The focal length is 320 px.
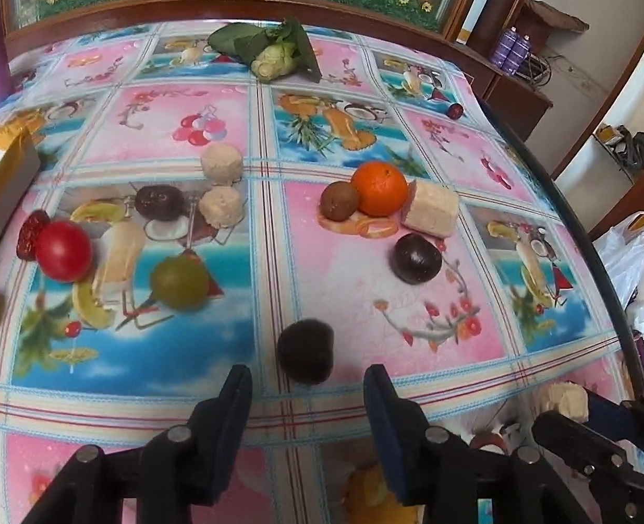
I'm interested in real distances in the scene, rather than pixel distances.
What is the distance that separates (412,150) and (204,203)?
19.3 cm

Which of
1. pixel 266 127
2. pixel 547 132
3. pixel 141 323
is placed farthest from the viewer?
pixel 547 132

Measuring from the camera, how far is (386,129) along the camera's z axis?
0.279 metres

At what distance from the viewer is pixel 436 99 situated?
0.379 metres

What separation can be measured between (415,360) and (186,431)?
11.3cm

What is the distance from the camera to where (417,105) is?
34.3cm

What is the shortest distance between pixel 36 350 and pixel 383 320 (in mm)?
172

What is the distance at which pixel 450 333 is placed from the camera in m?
0.163

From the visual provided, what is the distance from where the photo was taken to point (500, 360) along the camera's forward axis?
16.1 cm

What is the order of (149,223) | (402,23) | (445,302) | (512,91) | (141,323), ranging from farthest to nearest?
(512,91) > (402,23) > (445,302) > (149,223) > (141,323)

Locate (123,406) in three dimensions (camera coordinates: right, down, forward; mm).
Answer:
(-80, 57, 101)

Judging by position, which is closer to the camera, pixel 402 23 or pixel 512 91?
pixel 402 23

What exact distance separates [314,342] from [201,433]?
5.9 centimetres

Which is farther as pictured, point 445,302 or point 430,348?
point 445,302

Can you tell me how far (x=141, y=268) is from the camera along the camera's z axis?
5.46 inches

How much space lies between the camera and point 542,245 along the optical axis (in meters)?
0.245

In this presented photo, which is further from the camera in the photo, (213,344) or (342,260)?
(342,260)

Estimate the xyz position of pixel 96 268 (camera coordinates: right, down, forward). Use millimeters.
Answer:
(-113, 1, 132)

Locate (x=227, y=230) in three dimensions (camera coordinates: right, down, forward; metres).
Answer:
(-0.050, -0.017, 0.164)

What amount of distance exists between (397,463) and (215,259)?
0.123m

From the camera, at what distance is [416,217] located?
18.8 centimetres

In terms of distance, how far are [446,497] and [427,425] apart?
0.028m

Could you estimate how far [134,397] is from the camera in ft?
0.345
